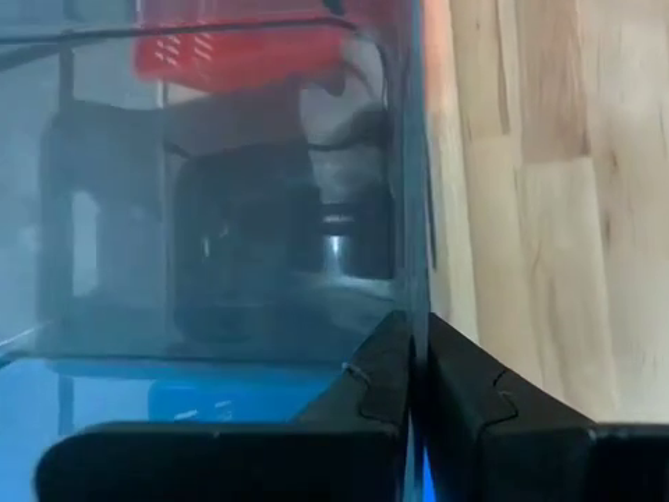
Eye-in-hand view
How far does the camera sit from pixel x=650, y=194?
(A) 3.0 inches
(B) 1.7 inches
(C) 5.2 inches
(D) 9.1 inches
D
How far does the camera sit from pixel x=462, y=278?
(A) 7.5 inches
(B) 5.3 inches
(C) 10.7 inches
C
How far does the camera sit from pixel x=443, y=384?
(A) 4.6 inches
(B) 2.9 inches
B
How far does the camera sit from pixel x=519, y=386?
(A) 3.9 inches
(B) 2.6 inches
B
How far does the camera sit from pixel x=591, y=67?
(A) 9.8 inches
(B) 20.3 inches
A
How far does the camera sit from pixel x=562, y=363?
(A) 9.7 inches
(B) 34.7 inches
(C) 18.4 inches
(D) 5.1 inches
A
